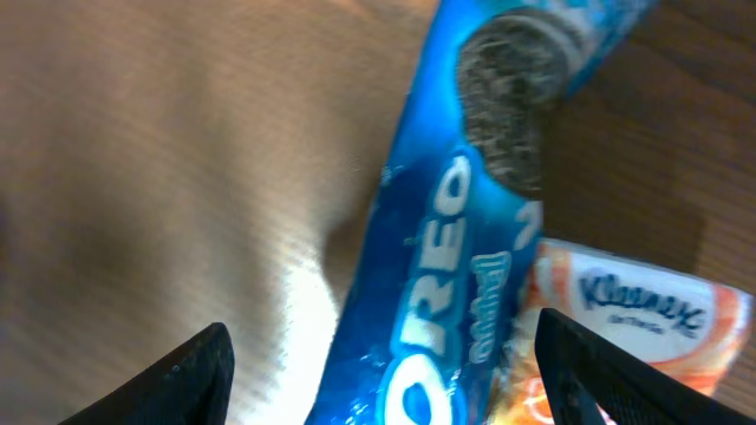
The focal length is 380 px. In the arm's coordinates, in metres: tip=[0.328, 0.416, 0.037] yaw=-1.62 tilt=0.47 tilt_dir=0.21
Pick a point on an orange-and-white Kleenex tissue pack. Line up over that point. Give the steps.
Orange-and-white Kleenex tissue pack: at (625, 319)
Where the gripper would land: (379, 336)
Error right in the image ≈ 0.065 m
Error up in the image ≈ 0.006 m
Image right, in the arm's axes = (cos(yaw), sin(yaw)) = (cos(-1.62), sin(-1.62)) = (-0.049, -0.999)
Image up, in the arm's axes = (-sin(yaw), cos(yaw)) = (0.999, -0.049)
Move = error right · image right + error up · image up = 0.065 · (-0.049, -0.999) + 0.006 · (0.999, -0.049) = (0.003, -0.065) m
Target = tip + move = (0.328, 0.416) + (0.003, -0.065) = (0.331, 0.351) m
Length of the move = √(0.003² + (-0.065)²) = 0.065 m
Already lined up (within 0.02 m)? 0.065 ≥ 0.02, so no
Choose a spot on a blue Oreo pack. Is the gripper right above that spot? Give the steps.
Blue Oreo pack: at (460, 272)
Where the gripper would land: (379, 336)
Error right in the image ≈ 0.021 m
Error up in the image ≈ 0.019 m
Image right, in the arm's axes = (cos(yaw), sin(yaw)) = (cos(-1.62), sin(-1.62)) = (-0.049, -0.999)
Image up, in the arm's axes = (-sin(yaw), cos(yaw)) = (0.999, -0.049)
Move = error right · image right + error up · image up = 0.021 · (-0.049, -0.999) + 0.019 · (0.999, -0.049) = (0.018, -0.022) m
Target = tip + move = (0.328, 0.416) + (0.018, -0.022) = (0.346, 0.394) m
Length of the move = √(0.018² + (-0.022)²) = 0.028 m
Lined up (within 0.02 m)? 0.028 ≥ 0.02, so no
